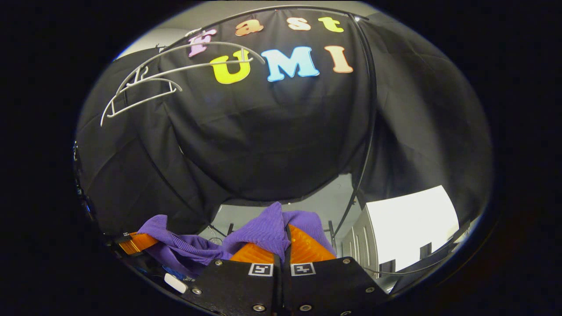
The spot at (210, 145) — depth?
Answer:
I'd estimate 1.001 metres.
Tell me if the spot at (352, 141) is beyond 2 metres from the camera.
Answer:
no
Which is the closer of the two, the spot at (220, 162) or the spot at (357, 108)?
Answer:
That would be the spot at (357, 108).
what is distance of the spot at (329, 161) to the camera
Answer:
Around 1.220 metres.
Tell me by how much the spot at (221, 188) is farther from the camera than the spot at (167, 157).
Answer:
My estimate is 0.364 metres.
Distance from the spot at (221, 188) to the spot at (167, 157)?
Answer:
I'd say 0.623 metres.
